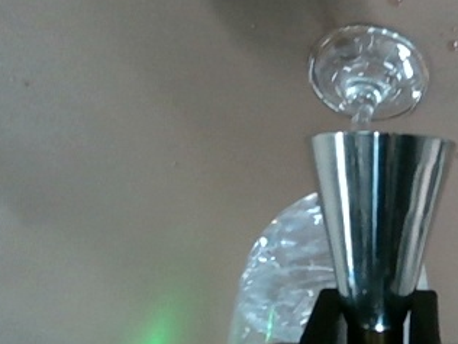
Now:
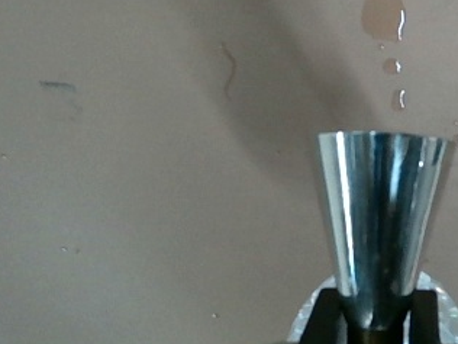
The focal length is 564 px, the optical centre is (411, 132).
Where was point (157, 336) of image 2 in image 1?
[114, 172]
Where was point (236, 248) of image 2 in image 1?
[201, 109]
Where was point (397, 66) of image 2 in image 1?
out of view
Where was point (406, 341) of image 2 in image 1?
moved
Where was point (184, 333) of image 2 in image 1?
[143, 173]
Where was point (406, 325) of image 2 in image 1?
on the gripper
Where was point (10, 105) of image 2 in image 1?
out of view
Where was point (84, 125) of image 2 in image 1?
out of view
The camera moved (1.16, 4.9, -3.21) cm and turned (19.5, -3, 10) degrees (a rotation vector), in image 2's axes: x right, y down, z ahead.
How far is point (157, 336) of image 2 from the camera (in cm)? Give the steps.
Same point in image 1: (114, 172)
Lens distortion: small
Corrected for the turn = (114, 172) rotated by (-19.5, 3, -10) degrees = (152, 428)
Shift in y = 428 - 336 = 92 px
Pixels from centre = 428 - 132 = 296 px
Depth = (focal length × move down - pixels from centre × move ahead) / shift = (564 × 4.9 - 296 × (-3.21)) / 92 = (2763.6 - (-950.16)) / 92 = 3713.76 / 92 = 40.4 cm
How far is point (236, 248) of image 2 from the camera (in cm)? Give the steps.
Same point in image 1: (201, 109)
Lens distortion: small
Corrected for the turn = (201, 109) rotated by (-19.5, 3, -10) degrees = (240, 341)
Shift in y = 341 - 248 = 93 px
Pixels from centre = 341 - 132 = 209 px
Depth = (focal length × move down - pixels from centre × move ahead) / shift = (564 × 4.9 - 209 × (-3.21)) / 93 = (2763.6 - (-670.89)) / 93 = 3434.49 / 93 = 36.9 cm
